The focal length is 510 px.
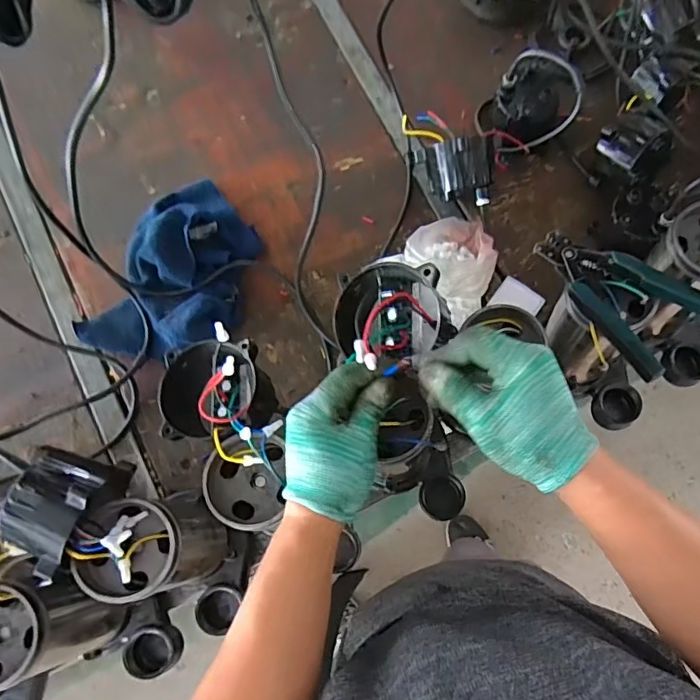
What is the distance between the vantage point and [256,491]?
489 millimetres

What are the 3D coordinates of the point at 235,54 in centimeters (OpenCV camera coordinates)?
(-15.8, -42.5, 85.7)

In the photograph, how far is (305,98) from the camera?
82.0cm

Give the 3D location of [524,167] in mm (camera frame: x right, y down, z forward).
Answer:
(255, -257, 752)

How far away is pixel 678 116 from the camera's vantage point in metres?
0.73

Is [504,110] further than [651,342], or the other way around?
[504,110]

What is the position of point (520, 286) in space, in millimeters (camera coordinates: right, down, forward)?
(235, -83, 692)

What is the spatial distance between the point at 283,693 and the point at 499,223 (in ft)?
2.05

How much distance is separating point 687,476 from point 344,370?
132.1cm

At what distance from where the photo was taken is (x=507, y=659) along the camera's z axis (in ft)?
0.95

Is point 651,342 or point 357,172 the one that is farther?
point 357,172

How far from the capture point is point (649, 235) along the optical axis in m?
0.64

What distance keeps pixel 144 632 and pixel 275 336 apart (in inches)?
15.19

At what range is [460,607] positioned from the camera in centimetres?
37.6

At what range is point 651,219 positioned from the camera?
64.2cm

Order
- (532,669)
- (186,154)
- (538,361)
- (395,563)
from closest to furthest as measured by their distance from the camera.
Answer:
(532,669) → (538,361) → (186,154) → (395,563)

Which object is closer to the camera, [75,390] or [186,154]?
[75,390]

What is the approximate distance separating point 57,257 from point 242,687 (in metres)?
0.65

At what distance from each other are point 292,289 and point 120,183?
299mm

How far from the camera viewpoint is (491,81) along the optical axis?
0.80 metres

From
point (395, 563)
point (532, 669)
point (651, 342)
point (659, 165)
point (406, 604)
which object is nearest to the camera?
point (532, 669)

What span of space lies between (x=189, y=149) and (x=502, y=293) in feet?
1.59

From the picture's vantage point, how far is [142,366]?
2.287 ft
